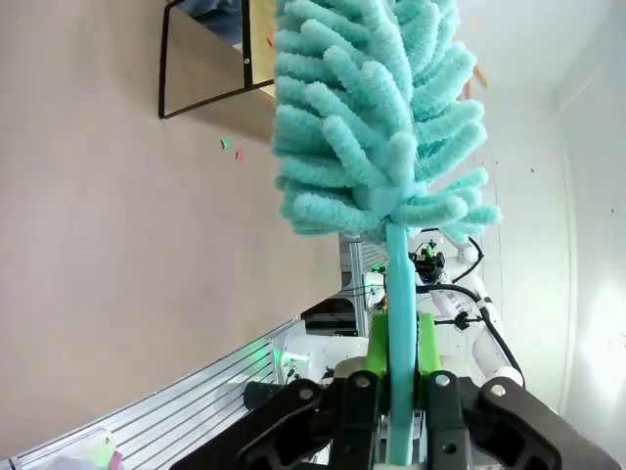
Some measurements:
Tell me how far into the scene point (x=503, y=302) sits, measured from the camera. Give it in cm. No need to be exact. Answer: 328 centimeters
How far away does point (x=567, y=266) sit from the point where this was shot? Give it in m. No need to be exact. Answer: 2.95 meters
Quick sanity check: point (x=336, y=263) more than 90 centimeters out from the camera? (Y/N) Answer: Y
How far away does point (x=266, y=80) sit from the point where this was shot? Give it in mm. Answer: 414 millimeters
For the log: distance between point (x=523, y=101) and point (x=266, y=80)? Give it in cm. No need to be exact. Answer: 370 centimeters
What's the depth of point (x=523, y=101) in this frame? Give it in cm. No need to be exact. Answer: 306 centimeters
